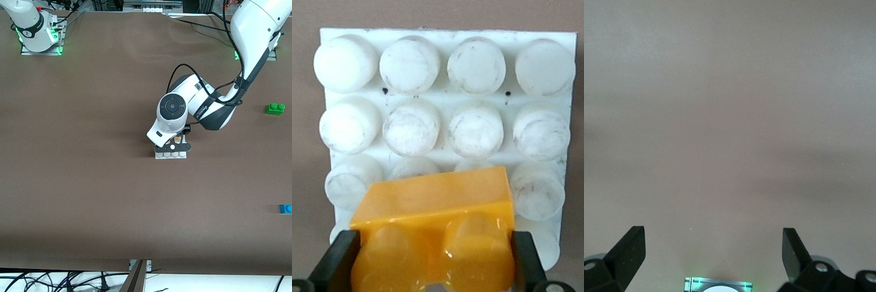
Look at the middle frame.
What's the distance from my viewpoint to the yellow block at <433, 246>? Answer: 15.5 centimetres, roughly.
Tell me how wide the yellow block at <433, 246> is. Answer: 5.7 centimetres
